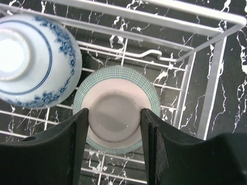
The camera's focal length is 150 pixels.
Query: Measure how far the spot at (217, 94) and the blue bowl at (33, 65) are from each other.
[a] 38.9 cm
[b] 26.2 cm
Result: b
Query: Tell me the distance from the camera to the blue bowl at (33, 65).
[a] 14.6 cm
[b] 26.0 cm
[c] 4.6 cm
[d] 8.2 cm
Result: a
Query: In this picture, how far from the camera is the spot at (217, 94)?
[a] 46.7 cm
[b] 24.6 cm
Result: b
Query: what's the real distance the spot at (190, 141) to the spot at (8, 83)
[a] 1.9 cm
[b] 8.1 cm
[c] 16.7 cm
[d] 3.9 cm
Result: c
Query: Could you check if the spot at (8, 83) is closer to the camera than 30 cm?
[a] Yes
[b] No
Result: a
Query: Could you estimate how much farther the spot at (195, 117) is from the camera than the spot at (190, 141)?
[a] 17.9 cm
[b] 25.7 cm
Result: a
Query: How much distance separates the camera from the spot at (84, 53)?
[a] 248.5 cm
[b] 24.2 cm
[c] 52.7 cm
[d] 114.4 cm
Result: b
